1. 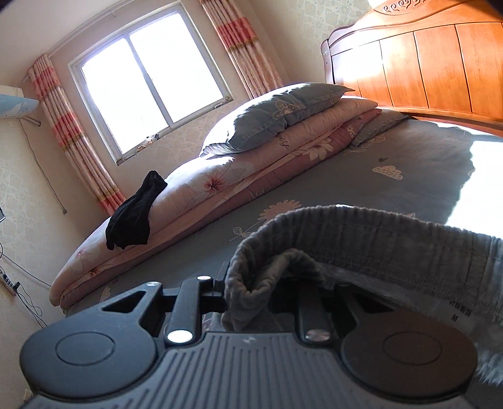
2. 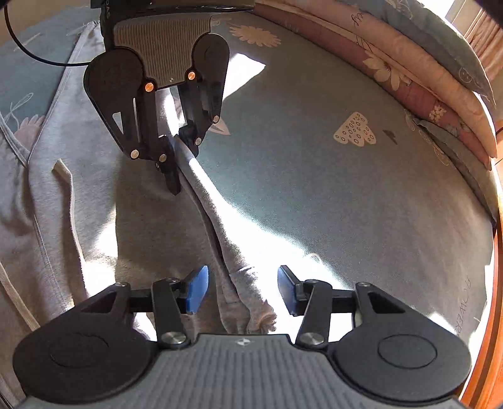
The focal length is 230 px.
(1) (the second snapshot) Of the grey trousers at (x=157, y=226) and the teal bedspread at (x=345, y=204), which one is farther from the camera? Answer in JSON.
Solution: {"answer": "teal bedspread"}
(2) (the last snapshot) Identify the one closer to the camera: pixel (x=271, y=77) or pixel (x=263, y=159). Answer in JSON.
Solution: {"answer": "pixel (x=263, y=159)"}
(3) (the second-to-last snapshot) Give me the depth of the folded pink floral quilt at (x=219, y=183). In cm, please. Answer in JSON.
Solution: {"answer_cm": 89.7}
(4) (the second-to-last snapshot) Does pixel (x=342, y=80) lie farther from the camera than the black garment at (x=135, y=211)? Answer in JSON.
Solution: {"answer": true}
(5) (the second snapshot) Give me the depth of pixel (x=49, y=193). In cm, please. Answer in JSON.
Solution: {"answer_cm": 20.2}
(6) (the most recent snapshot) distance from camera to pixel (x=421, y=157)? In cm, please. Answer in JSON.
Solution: {"answer_cm": 40.8}
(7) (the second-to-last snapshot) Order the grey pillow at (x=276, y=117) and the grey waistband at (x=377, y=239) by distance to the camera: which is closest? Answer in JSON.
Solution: {"answer": "grey waistband"}
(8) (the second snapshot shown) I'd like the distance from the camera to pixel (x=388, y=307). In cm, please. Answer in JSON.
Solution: {"answer_cm": 7.3}
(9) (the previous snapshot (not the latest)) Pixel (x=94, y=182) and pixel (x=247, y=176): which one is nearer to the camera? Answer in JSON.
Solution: {"answer": "pixel (x=247, y=176)"}
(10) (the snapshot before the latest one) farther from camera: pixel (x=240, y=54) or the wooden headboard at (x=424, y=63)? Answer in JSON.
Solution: {"answer": "pixel (x=240, y=54)"}
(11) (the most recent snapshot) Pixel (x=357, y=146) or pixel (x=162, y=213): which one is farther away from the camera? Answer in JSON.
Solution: {"answer": "pixel (x=357, y=146)"}
